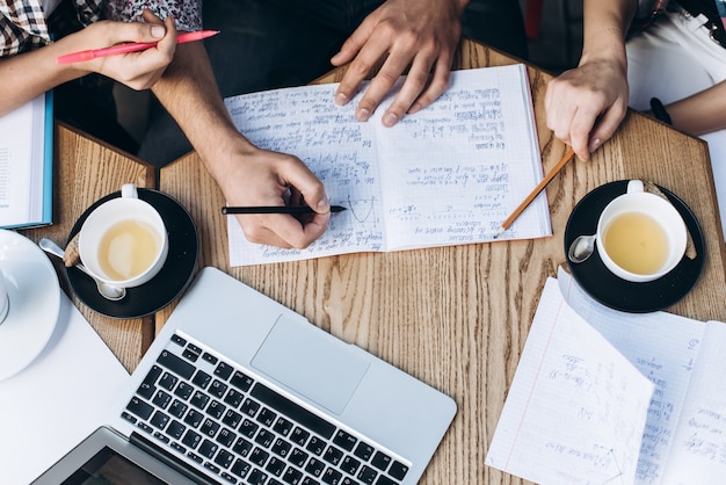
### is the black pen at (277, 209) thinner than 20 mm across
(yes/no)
Yes

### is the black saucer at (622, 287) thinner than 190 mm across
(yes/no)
Yes

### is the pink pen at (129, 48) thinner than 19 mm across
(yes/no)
Yes

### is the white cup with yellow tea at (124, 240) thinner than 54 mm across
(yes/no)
No

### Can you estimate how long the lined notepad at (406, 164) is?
About 33.5 cm, I think.

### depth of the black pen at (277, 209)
About 105.4 cm from the camera.

